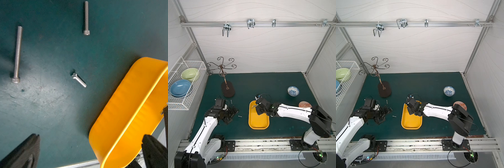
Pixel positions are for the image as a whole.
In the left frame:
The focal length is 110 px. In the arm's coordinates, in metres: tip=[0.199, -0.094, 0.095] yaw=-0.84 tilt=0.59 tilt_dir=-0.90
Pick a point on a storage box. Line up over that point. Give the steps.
Storage box: pixel (131, 102)
Where the gripper would land: (58, 91)
Gap right in the picture ≈ 0.104 m
Gap up in the picture ≈ -0.033 m
Picture right, in the arm's axes = (cos(yaw), sin(yaw)) = (cos(-0.84), sin(-0.84)) = (0.667, -0.745)
Picture up, in the arm's axes = (-sin(yaw), cos(yaw)) = (0.745, 0.667)
Move = gap right · picture right + gap up · picture up = 0.104 · (0.667, -0.745) + (-0.033) · (0.745, 0.667) = (0.045, -0.099) m
Target = tip + move = (0.199, -0.094) + (0.045, -0.099) = (0.244, -0.193) m
Distance to move = √(0.045² + (-0.099)²) = 0.109 m
Lined up to begin with (within 0.02 m)? 0.109 ≥ 0.02, so no
